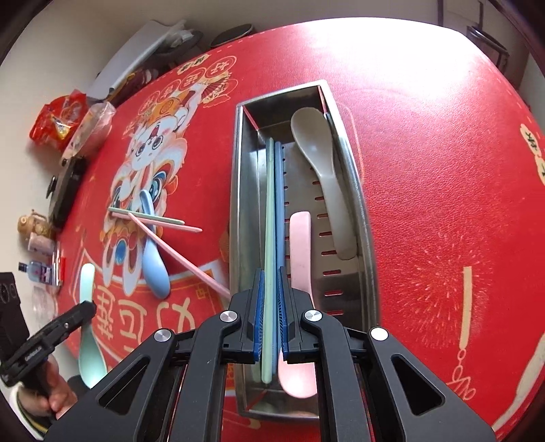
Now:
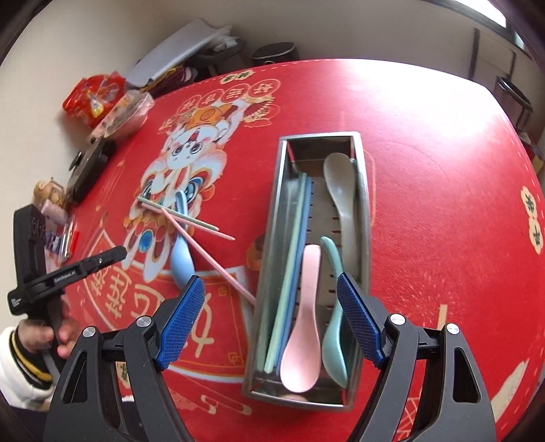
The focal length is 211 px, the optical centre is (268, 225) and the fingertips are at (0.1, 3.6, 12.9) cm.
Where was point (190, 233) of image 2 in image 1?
[159, 233]
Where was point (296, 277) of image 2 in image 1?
[281, 262]
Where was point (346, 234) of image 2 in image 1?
[331, 198]
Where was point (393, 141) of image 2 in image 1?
[370, 88]
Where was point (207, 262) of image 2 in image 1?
[178, 262]
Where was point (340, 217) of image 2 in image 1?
[320, 179]
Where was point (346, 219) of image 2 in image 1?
[328, 180]
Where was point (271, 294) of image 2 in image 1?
[252, 288]
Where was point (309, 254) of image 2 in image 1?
[295, 231]
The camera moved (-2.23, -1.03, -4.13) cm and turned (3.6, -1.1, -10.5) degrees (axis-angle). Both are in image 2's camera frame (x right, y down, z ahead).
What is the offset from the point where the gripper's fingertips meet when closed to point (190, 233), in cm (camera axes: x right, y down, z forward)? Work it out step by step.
Same point in image 1: (159, 233)
Lens distortion: too large to triangulate
Depth ≈ 28.0 cm
Right of the camera ≈ -10.8 cm
Down from the camera ≈ 1.0 cm
Offset = (right, down, depth) - fingertips = (-10.8, 1.0, 28.0) - (0.1, 3.6, 12.9) = (-10.9, -2.6, 15.1) cm
Would the fingertips close on that exact spot? no
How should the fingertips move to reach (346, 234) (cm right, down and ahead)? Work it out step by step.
Same point in image 1: (331, 198)
Lens distortion: small
Without the rotation = (331, 198) rotated by (-3.6, 1.1, 10.5) degrees = (338, 223)
Parallax in y = 223 - 234 = -11 px
Pixels from centre = 223 - 225 = -2 px
Depth = (focal length * move down - pixels from centre * move ahead) / parallax = (211 * (-1.03) - (-2) * (-4.13)) / (-11) = (-217.33 - 8.26) / (-11) = -225.59 / (-11) = 20.5 cm
Right of the camera ≈ 8.0 cm
Down from the camera ≈ 0.8 cm
Offset = (right, down, depth) - fingertips = (8.0, 0.8, 20.5) - (0.1, 3.6, 12.9) = (7.9, -2.8, 7.6) cm
Would the fingertips close on that exact spot? no
